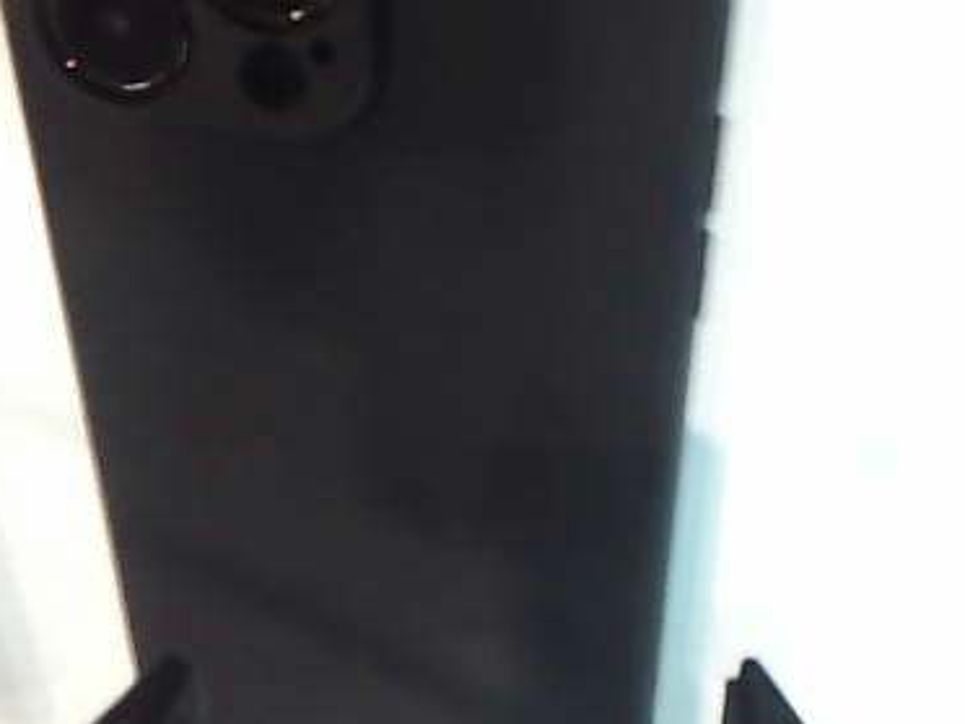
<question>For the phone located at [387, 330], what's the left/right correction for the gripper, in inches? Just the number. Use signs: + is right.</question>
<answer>-0.6</answer>
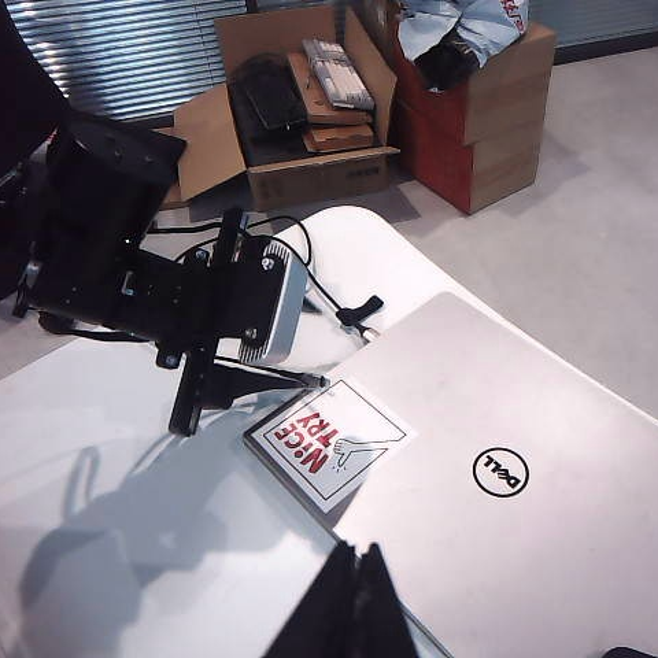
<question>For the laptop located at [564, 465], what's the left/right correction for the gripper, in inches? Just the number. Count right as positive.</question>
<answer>4.2</answer>
